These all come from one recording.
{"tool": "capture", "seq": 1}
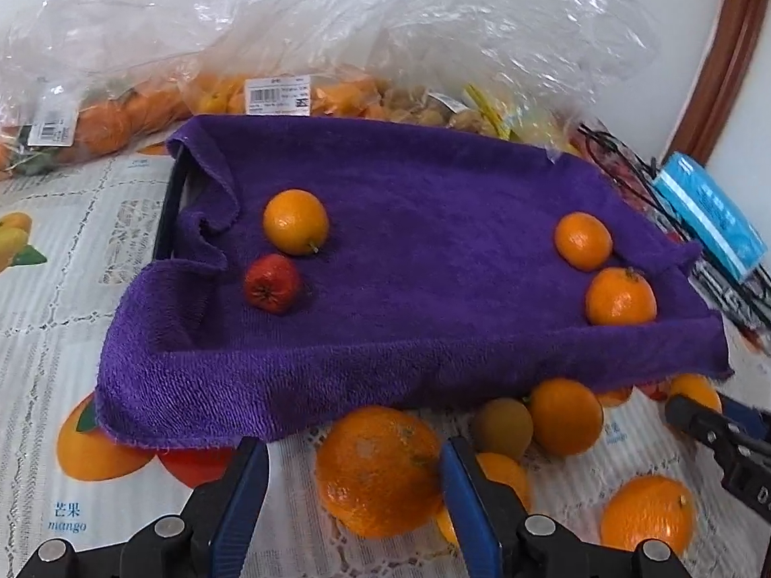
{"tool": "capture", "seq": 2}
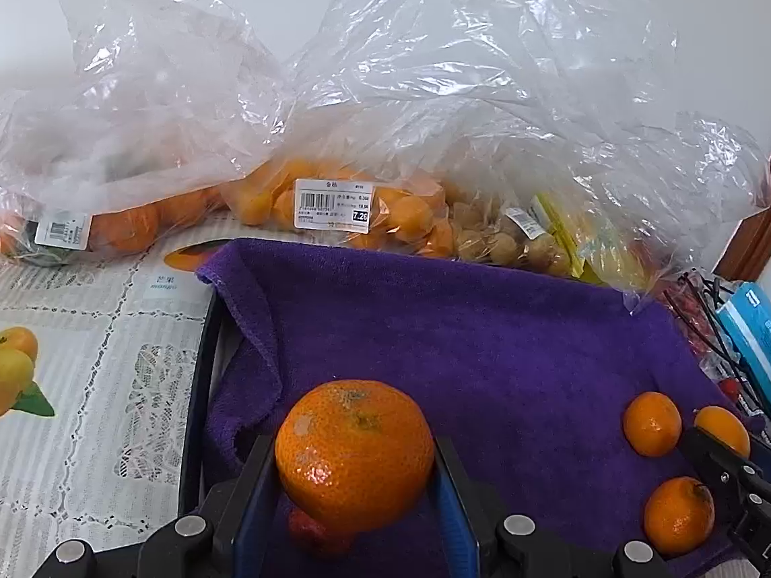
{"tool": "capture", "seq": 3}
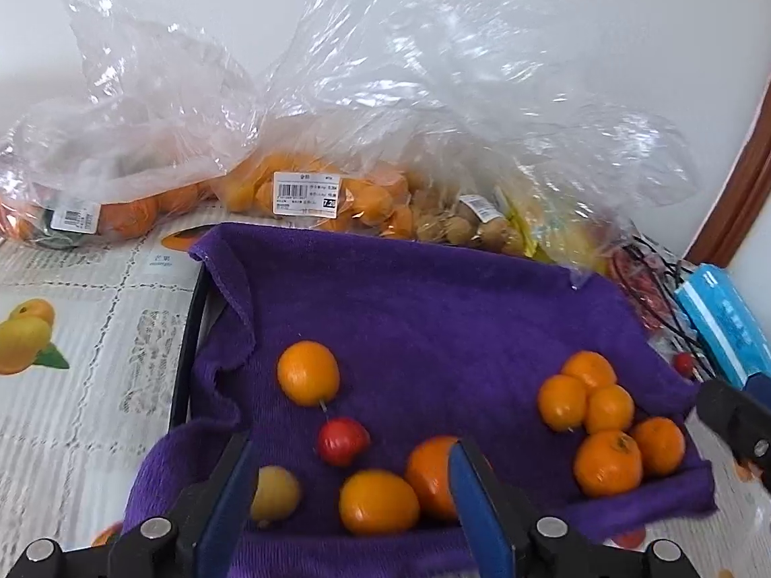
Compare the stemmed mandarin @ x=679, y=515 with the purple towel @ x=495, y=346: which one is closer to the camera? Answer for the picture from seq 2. The stemmed mandarin.
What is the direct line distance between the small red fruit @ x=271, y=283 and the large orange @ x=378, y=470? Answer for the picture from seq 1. About 0.091 m.
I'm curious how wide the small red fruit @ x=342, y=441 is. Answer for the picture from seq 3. About 0.025 m.
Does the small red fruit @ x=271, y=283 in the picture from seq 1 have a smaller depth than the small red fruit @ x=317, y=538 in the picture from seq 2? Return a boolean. False
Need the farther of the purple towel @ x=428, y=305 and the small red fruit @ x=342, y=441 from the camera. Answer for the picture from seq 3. The purple towel.
